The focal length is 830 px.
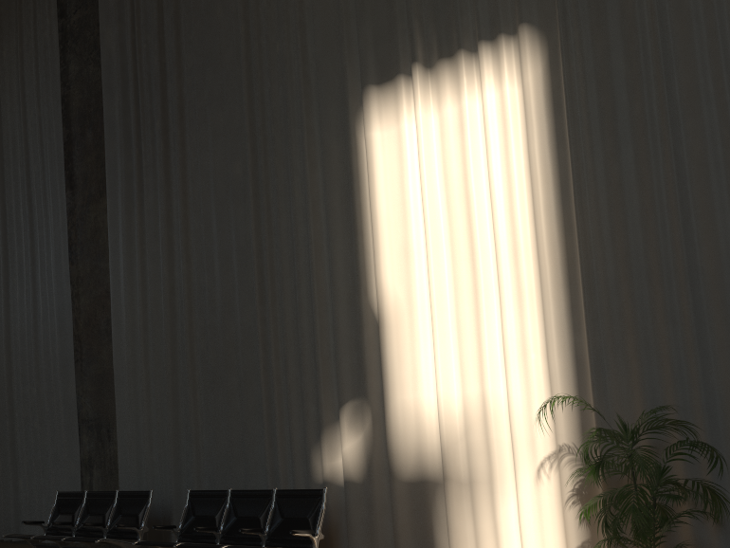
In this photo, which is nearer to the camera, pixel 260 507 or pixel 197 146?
pixel 260 507

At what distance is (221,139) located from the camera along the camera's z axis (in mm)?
9212

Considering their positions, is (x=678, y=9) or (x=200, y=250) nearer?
(x=678, y=9)

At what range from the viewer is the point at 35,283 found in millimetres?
11439

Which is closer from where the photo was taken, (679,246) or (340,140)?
(679,246)

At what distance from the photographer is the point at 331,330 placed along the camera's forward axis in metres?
8.05

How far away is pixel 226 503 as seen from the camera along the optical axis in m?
7.56

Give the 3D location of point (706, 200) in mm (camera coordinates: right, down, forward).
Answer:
(2353, -495, 5917)

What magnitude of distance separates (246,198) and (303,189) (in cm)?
81

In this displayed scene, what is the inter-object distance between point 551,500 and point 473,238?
2225 mm

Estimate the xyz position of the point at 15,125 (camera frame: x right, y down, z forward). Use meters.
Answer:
(-4.98, -2.10, 12.05)

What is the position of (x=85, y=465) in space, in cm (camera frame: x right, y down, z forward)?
(-366, 249, 1061)

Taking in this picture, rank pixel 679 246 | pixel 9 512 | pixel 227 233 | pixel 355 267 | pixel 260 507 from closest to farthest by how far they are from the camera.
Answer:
pixel 679 246 < pixel 260 507 < pixel 355 267 < pixel 227 233 < pixel 9 512

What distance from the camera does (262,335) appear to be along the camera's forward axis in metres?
8.50

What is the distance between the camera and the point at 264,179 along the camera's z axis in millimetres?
8691

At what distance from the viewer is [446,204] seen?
7334 millimetres

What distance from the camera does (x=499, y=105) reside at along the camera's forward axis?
709 centimetres

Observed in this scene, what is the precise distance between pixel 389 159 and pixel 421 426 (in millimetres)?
2434

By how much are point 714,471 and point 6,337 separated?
9.63 meters

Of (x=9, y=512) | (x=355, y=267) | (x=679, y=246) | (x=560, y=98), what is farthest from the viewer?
(x=9, y=512)

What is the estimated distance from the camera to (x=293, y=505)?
7.03 metres

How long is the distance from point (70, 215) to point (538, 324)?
7156 mm

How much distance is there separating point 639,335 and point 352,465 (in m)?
2.92
